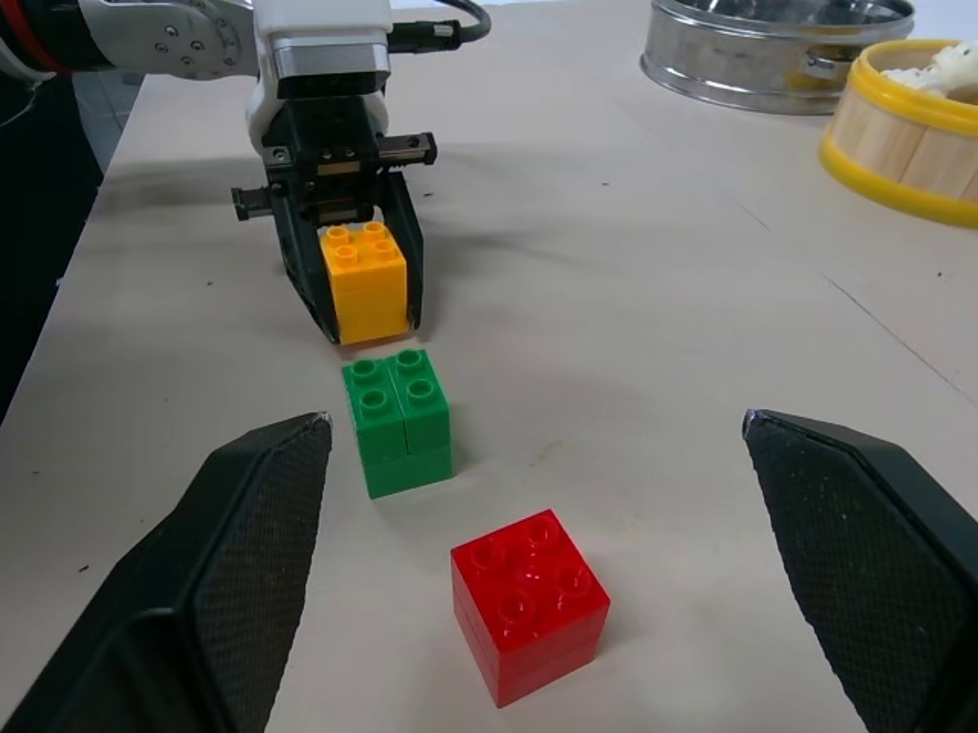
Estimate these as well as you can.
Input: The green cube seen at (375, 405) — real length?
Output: Approx. 34 millimeters.
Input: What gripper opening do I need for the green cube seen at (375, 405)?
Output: Approx. 15 millimeters.
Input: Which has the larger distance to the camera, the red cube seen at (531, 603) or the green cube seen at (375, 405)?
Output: The green cube.
